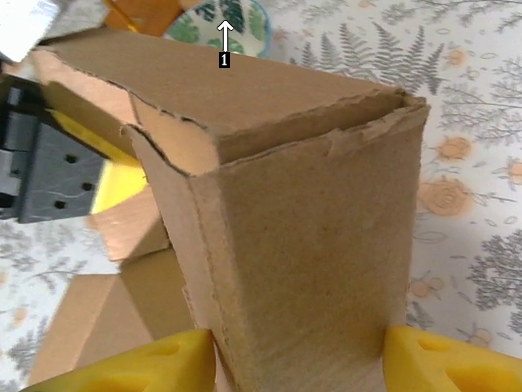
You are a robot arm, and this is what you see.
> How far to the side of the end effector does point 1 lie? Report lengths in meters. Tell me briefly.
Best guess: 0.064 metres left.
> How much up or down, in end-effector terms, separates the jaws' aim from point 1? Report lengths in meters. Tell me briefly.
0.061 metres up in the wrist view.
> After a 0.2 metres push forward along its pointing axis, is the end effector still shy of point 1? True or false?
True.
